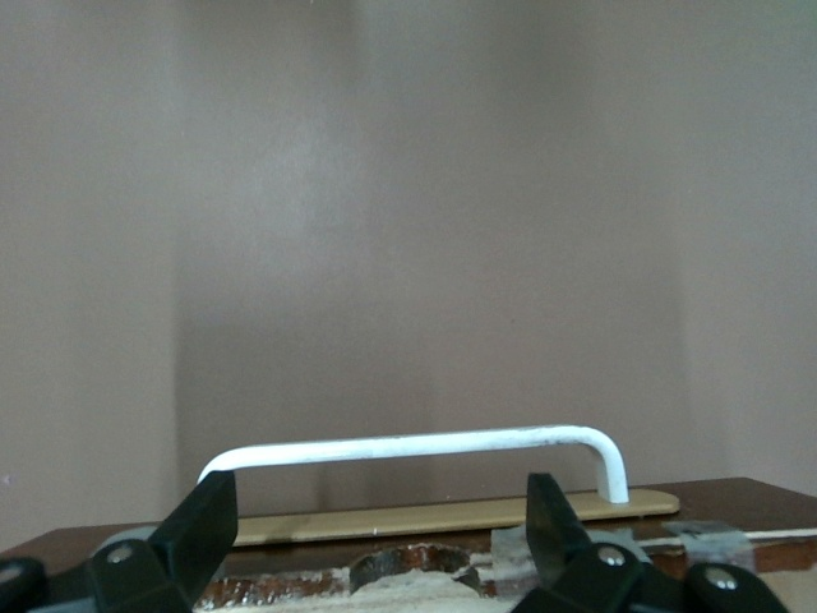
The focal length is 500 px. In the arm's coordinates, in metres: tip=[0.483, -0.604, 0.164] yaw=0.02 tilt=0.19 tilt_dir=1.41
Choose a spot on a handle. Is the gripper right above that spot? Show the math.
Handle: pixel (420, 445)
Where the gripper would land: (389, 429)
Error right in the picture ~ 0.015 m
Error up in the picture ~ 0.011 m, after correcting for the viewing angle (in raw pixels, the point is below the landing spot)
Picture right, in the arm's axes = (cos(yaw), sin(yaw)) = (cos(0.02), sin(0.02)) = (1.000, 0.020)
Picture up, in the arm's axes = (-sin(yaw), cos(yaw)) = (-0.020, 1.000)
Move = error right * picture right + error up * picture up = 0.015 * (1.000, 0.020) + 0.011 * (-0.020, 1.000) = (0.015, 0.011) m
Target = tip + move = (0.483, -0.604) + (0.015, 0.011) = (0.498, -0.593) m
Distance to move = sqrt(0.015**2 + 0.011**2) = 0.019 m
Lined up (within 0.02 m)? 0.019 < 0.02, so yes
